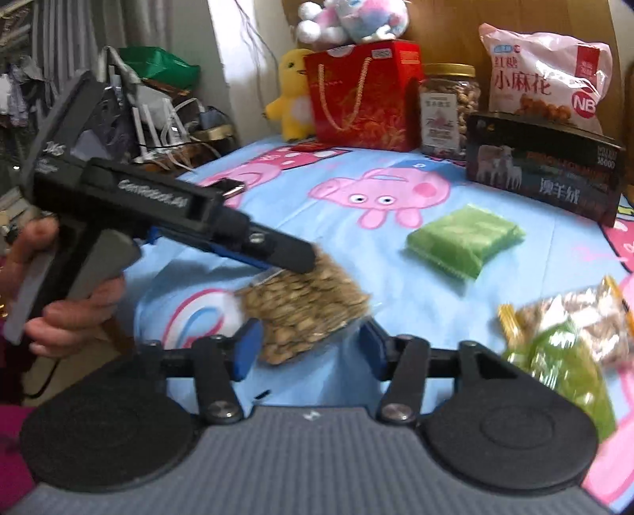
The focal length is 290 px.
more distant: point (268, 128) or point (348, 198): point (268, 128)
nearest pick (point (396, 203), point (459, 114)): point (396, 203)
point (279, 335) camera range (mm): 150
